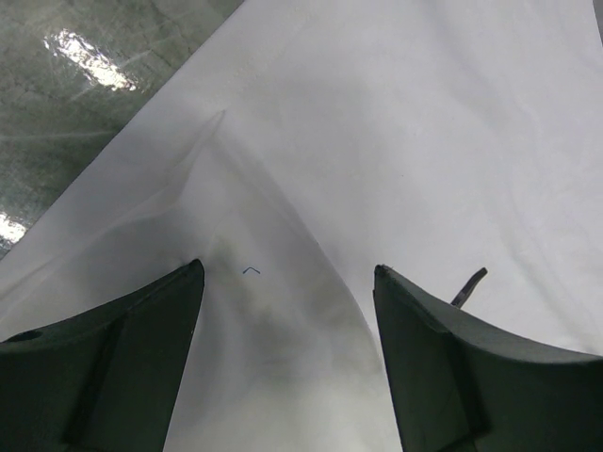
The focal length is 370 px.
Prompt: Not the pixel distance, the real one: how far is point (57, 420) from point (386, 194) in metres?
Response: I'd say 0.158 meters.

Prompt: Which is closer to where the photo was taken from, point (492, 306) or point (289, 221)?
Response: Point (289, 221), I think.

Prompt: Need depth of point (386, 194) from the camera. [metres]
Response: Approximately 0.187 meters.

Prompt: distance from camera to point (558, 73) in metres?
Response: It's about 0.222 meters away.

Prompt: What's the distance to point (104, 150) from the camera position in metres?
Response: It's roughly 0.128 meters from the lens.

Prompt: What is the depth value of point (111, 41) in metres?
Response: I'd say 0.121 meters.

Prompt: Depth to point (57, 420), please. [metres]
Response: Depth: 0.066 meters.

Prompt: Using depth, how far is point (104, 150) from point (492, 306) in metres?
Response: Just about 0.248 meters.

